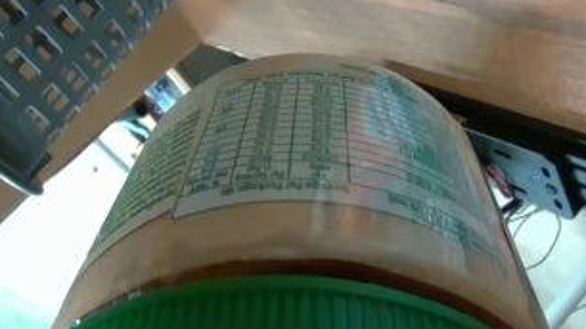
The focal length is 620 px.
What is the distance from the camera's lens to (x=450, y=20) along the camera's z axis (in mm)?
404

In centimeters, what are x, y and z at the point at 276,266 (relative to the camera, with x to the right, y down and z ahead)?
(-0.2, 1.1, 6.9)

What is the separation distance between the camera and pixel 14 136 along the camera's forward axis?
1.484 ft

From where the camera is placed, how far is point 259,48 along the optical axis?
76.1cm

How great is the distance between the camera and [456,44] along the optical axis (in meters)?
0.424

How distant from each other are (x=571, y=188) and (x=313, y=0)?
0.264 metres

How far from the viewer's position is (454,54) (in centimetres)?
43.5

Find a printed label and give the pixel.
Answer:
(303, 153)

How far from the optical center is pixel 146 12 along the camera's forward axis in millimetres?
503

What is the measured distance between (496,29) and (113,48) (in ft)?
0.956

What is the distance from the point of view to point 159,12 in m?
0.519

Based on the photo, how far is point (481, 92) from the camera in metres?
0.449

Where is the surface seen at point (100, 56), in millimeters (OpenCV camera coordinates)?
(-152, -85, 490)
